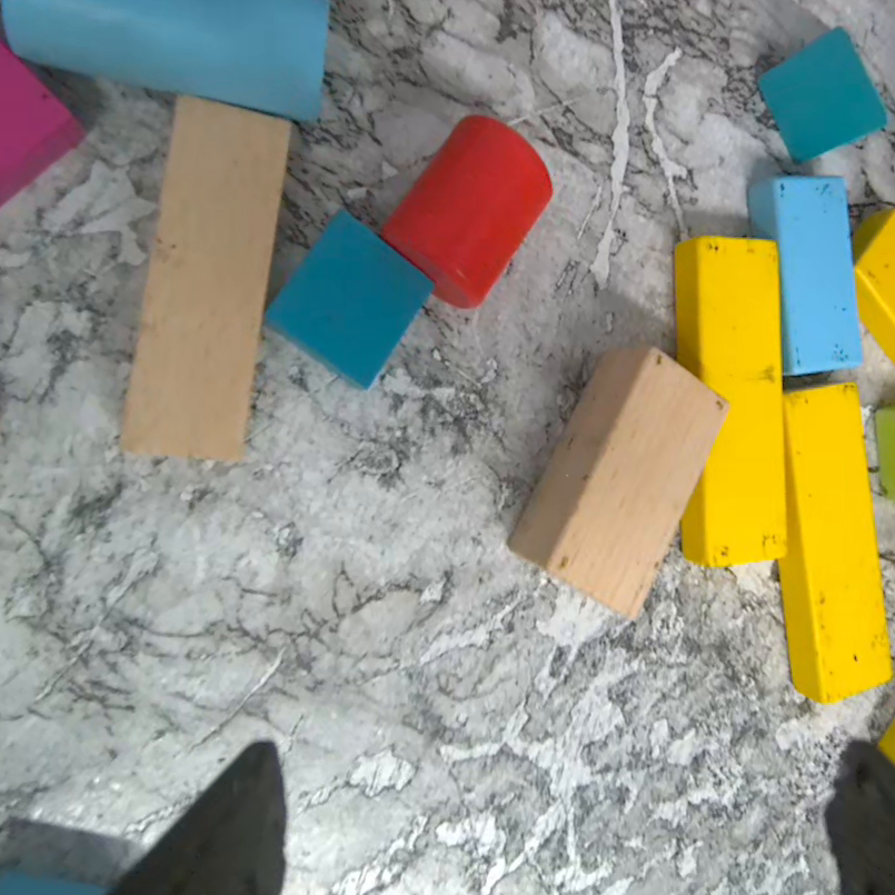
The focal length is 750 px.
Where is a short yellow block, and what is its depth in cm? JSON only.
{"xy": [831, 562], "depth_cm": 22.7}
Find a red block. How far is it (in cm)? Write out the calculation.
Position in the image: (460, 224)
Opposite edges: (426, 273), (523, 139)
Apparent size = sqrt((523 - 426)**2 + (273 - 139)**2) = 165 px
Real size ~ 3.8 cm
Distance from the camera = focal length * real size / apparent size = 750 * 3.8 / 165 = 17.3 cm
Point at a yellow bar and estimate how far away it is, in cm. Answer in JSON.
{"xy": [735, 525], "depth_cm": 21.4}
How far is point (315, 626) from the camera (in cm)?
18.2
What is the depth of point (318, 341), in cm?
17.1
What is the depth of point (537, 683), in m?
0.204
